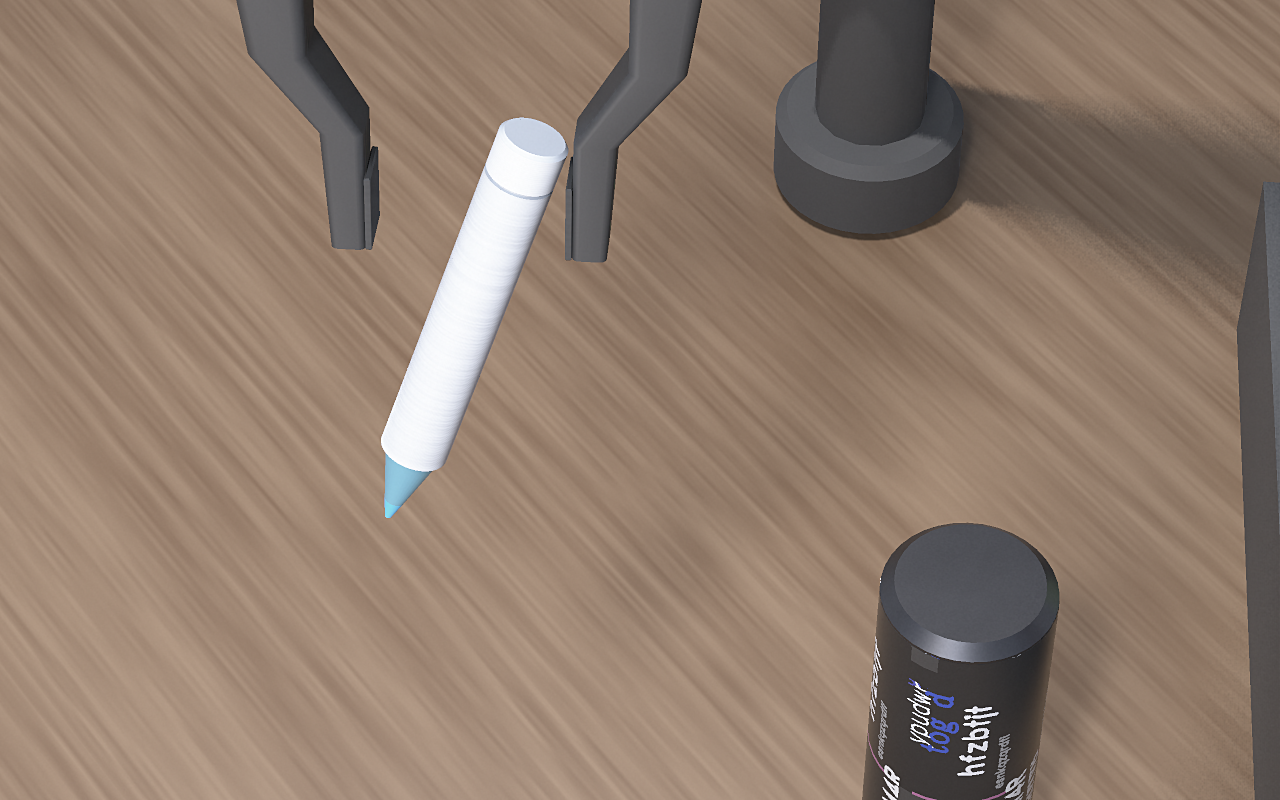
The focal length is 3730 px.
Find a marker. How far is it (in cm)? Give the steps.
Location: (470, 303)
Edge pixels: (431, 306), (496, 332)
Size in pixels = sqrt((496 - 431)**2 + (332 - 306)**2) = 70 px
Actual size ~ 1.6 cm
Distance = focal length * actual size / size in pixels = 3730 * 1.6 / 70 = 85.3 cm
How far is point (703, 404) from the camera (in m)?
1.323
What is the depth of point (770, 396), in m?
1.326
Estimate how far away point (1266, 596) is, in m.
1.211
